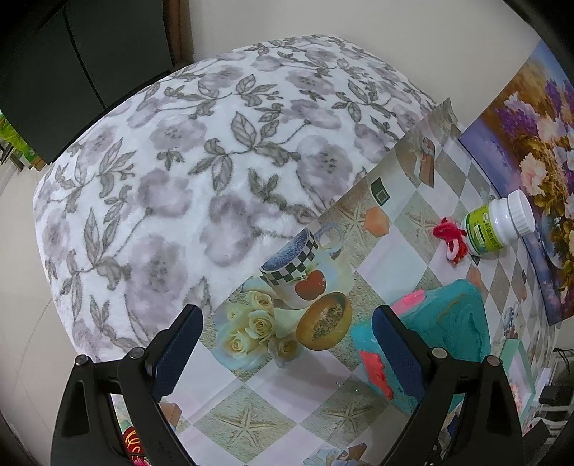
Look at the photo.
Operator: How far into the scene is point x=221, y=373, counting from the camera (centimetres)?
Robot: 15
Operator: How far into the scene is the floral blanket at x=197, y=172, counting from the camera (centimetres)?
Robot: 19
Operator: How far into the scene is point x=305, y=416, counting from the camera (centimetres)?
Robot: 15
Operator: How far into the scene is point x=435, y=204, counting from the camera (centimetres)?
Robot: 22
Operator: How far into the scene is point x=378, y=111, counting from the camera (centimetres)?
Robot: 26
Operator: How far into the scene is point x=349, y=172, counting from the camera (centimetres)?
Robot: 22
